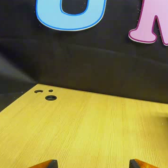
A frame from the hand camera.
Is the spot at pixel column 163, row 159 nearer to the point the photo was taken from than the wooden table at column 91, row 134? Yes.
Which of these two is further from the camera: the spot at pixel column 77, row 3, the spot at pixel column 33, row 90? The spot at pixel column 33, row 90.
Tell me how far into the scene the spot at pixel column 73, row 17 sits, measured from the camera. Round it. About 55 centimeters.
Please tell me the depth of the spot at pixel column 141, row 77 as seen from the camera. Round it. About 65 centimeters.
